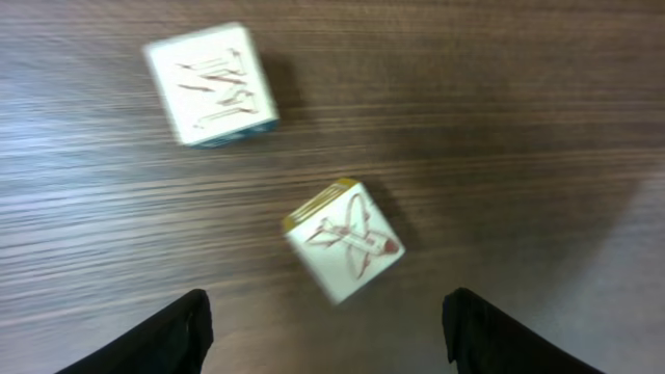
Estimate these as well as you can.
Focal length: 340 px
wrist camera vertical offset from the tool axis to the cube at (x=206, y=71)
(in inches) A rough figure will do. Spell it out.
up by two inches
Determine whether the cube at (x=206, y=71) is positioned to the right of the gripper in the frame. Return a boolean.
false
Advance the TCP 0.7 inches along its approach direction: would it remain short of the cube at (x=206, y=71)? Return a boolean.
true
